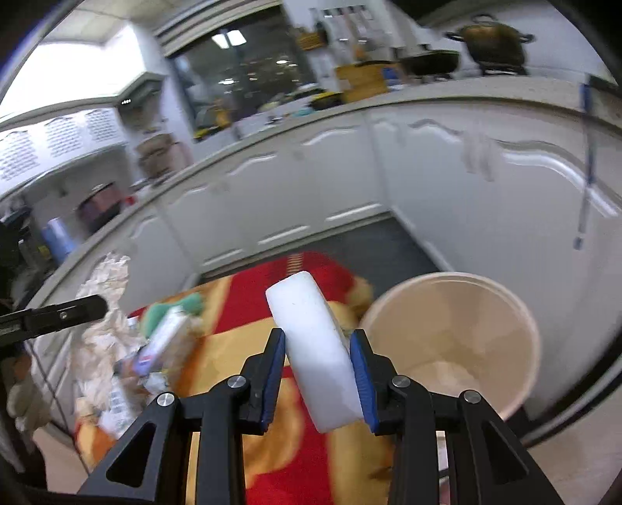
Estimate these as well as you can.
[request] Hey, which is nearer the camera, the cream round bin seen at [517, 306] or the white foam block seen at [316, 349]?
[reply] the white foam block
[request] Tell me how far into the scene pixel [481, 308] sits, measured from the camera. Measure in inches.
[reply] 13.3 in
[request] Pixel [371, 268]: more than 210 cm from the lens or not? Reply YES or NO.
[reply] NO
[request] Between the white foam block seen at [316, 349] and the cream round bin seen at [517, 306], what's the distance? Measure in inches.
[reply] 13.2 in
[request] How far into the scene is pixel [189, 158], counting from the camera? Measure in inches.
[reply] 63.2 in
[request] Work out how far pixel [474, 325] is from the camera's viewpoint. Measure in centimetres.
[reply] 36.7 cm
